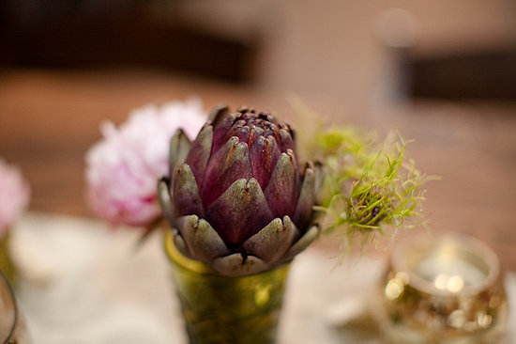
The span of the artichoke leaf at (239, 211) from edge to edge is 3 centimeters.
The green fern-like sprig at (367, 186) and the pink peony flower at (136, 161) sit about 14 centimeters from each other.
For the green fern-like sprig at (367, 186), the width is 6 centimeters.
The real width of the artichoke at (238, 193) is roughly 8 centimeters.
